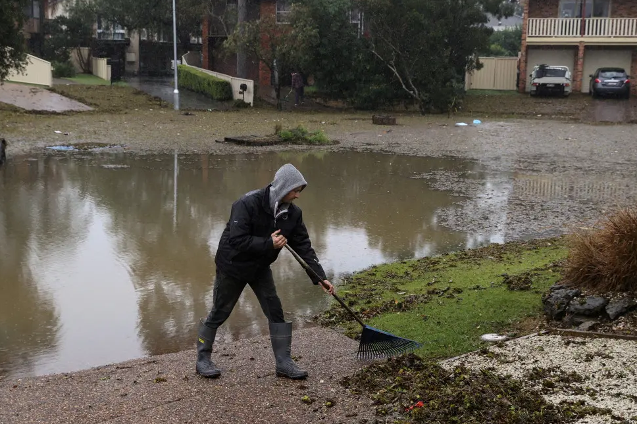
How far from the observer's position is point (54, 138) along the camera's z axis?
24676mm

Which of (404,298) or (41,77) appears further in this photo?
(41,77)

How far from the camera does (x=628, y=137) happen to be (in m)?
27.0

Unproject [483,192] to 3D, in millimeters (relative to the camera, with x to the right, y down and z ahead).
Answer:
(3191, -381, 16509)

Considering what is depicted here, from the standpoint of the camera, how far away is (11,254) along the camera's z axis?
11166 mm

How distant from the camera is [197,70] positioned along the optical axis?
147ft

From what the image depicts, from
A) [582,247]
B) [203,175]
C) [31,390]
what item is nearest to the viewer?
[31,390]

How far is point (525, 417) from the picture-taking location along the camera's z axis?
504 centimetres

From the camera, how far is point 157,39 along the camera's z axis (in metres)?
60.8

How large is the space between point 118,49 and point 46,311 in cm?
5317

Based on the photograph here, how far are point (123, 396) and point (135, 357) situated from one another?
1.43m

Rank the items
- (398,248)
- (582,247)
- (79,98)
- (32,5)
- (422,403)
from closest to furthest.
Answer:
(422,403), (582,247), (398,248), (79,98), (32,5)

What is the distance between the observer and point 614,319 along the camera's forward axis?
22.8ft

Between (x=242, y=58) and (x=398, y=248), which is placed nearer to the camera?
(x=398, y=248)

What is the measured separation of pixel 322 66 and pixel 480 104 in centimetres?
770

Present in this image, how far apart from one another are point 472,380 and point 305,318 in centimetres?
323

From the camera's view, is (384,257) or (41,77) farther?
(41,77)

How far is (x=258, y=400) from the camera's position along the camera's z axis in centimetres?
593

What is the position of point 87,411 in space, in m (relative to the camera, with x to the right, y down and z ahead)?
(-1.61, 1.39, 5.83)

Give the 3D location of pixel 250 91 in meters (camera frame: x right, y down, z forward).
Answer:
(-3.15, -5.56, 39.22)

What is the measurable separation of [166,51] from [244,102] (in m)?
22.7

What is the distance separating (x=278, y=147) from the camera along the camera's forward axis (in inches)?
924

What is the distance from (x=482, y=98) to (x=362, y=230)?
2995 cm
